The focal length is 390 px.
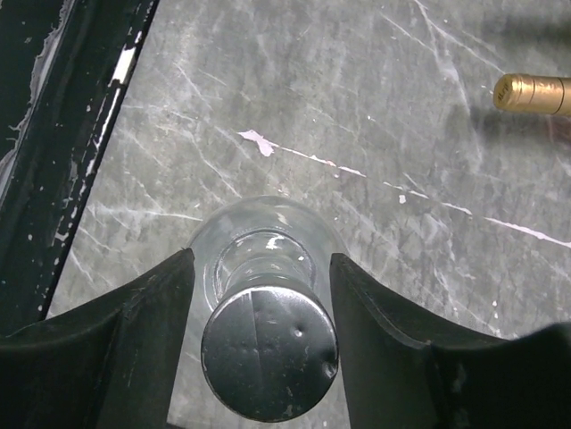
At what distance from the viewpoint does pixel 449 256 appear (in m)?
0.340

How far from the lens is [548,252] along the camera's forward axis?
34.6 centimetres

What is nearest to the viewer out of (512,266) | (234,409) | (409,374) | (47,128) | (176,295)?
(409,374)

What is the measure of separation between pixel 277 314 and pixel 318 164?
25.3 cm

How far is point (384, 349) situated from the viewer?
71 mm

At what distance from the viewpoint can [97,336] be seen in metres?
0.069

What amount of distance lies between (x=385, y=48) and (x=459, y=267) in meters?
0.202

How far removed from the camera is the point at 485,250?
34.2cm

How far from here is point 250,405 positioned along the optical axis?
9.1 cm

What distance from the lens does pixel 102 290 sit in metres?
0.319

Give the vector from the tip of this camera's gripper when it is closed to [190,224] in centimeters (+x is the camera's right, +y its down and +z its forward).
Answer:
(-7.1, -0.9, 17.6)

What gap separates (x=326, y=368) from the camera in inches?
3.64

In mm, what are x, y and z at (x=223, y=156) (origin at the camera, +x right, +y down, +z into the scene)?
(-53, -49, 329)

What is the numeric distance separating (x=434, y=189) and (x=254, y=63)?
191 millimetres

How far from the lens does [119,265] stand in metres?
0.320

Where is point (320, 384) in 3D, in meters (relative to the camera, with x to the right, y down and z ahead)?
(0.008, 0.040, 0.092)

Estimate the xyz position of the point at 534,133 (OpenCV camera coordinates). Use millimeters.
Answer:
(222, -72, 349)

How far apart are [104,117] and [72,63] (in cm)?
5.3

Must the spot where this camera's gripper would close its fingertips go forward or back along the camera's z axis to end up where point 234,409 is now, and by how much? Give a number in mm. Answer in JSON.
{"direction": "back", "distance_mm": 58}

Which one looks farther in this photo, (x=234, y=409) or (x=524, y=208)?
(x=524, y=208)

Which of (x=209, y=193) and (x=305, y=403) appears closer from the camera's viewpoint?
(x=305, y=403)

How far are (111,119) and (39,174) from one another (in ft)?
0.247

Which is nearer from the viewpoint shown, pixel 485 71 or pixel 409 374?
pixel 409 374

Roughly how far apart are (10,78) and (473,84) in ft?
1.309

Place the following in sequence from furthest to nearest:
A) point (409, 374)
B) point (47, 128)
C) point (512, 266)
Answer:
point (512, 266), point (47, 128), point (409, 374)

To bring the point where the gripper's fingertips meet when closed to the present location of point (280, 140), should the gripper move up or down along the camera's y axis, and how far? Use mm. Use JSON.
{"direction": "up", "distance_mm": 81}

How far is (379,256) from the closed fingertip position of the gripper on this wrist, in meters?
0.208
